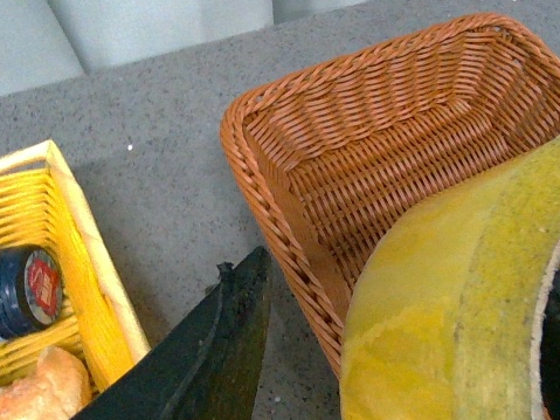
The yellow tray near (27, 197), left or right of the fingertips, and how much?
Left: 19.2 cm.
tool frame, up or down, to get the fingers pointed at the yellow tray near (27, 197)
Down.
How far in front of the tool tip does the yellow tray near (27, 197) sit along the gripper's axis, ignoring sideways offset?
Roughly 14.6 cm.
